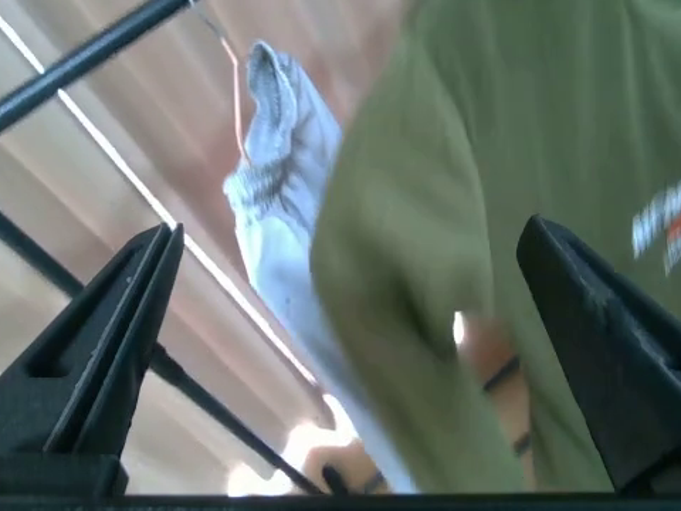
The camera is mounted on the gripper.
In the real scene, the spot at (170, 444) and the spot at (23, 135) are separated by 71.9 centimeters, point to point.
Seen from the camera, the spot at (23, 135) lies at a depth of 56.9 centimeters.
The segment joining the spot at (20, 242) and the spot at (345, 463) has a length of 103.2 centimeters.
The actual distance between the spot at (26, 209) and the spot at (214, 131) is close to 29.1 centimeters.
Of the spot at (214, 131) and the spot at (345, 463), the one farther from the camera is the spot at (345, 463).
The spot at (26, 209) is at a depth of 61.0 centimeters.
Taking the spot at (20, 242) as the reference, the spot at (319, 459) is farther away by 82.9 centimeters.
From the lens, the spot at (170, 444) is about 99.4 centimeters away.
